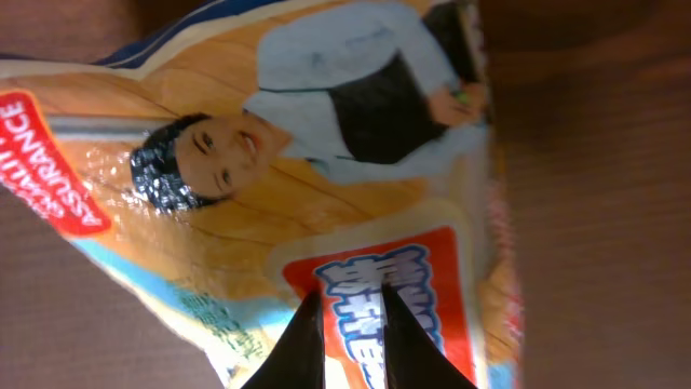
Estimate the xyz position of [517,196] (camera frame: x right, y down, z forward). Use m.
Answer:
(0.064, 0.001, 0.128)

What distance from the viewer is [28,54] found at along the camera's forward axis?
0.368 feet

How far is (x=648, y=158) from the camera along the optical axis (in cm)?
12.5

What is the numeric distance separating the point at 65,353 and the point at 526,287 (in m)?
0.19

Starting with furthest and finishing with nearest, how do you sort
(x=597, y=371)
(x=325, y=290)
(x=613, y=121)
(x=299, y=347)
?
(x=597, y=371) > (x=613, y=121) > (x=325, y=290) > (x=299, y=347)

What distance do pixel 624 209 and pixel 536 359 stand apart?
0.234ft

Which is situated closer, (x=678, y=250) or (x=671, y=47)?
(x=671, y=47)

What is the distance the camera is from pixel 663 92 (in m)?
0.12

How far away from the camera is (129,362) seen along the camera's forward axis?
0.480 feet

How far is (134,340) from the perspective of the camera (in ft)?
0.47

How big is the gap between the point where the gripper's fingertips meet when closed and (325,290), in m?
0.01

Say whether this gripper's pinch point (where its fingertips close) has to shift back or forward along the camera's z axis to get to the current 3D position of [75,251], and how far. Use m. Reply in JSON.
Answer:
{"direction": "forward", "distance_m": 0.037}

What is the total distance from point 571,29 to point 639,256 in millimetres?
92

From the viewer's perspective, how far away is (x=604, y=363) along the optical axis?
0.492ft

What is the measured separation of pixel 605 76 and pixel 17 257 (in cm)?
22.2

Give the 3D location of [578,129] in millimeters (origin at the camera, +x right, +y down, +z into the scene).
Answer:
(83, -22, 122)

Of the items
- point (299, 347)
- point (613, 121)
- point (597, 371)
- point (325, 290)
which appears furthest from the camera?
point (597, 371)

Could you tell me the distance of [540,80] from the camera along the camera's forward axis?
11.7 centimetres

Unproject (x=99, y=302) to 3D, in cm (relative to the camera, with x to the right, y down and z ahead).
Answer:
(-9.6, 4.3, 13.8)

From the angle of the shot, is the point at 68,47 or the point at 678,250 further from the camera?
the point at 678,250

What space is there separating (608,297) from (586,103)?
0.08 m

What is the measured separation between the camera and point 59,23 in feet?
0.36

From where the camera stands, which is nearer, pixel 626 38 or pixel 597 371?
pixel 626 38

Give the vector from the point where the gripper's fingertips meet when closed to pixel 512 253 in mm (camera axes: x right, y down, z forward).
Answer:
(66, -12, 40)

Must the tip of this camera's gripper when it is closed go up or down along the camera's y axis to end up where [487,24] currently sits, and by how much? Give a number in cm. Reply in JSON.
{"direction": "up", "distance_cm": 8.9}

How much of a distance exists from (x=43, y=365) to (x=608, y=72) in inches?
9.62

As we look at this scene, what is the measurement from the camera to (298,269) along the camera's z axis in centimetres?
9.4
